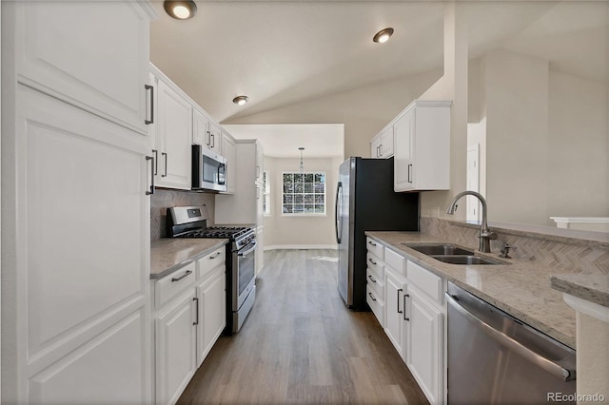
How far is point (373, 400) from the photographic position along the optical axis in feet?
5.52

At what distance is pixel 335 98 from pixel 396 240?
2813 millimetres

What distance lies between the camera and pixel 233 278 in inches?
98.2

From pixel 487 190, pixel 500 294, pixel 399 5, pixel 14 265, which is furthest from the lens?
pixel 487 190

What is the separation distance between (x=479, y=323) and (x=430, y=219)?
1954mm

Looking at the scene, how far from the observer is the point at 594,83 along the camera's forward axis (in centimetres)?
432

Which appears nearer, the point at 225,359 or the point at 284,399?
the point at 284,399

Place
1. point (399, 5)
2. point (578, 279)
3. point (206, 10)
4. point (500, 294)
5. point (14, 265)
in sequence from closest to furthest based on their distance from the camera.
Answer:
point (578, 279) → point (14, 265) → point (500, 294) → point (206, 10) → point (399, 5)

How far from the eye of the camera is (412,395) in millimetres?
1720

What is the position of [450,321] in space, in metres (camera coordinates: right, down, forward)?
(0.69, 0.57, 1.33)

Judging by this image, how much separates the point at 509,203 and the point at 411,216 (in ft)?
5.84

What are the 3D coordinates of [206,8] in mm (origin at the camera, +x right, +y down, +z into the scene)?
(-711, -1405, 2020)

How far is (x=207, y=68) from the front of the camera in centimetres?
275

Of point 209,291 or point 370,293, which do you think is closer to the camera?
point 209,291

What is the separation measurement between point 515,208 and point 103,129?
4.64 metres

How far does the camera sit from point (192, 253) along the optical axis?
1785 millimetres

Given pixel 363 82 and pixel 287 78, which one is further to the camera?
pixel 363 82

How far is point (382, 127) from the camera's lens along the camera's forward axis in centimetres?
432

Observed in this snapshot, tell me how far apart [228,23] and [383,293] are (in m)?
2.57

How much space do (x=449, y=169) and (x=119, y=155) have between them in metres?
2.62

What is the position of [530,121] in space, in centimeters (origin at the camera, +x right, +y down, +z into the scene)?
(317, -114, 393)

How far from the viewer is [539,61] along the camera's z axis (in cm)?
399

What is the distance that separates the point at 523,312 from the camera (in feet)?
2.86
